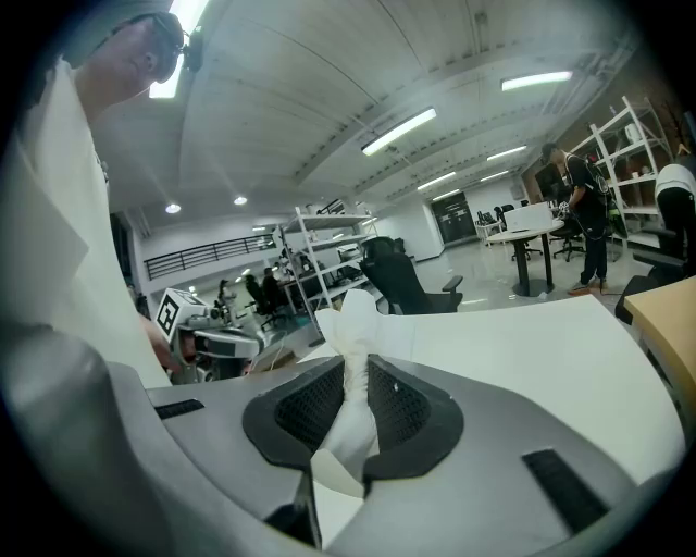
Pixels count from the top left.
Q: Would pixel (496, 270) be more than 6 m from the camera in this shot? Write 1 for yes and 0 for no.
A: 0
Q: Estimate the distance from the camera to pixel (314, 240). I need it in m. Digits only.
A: 2.32
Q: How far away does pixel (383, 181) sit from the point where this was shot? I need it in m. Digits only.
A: 3.78
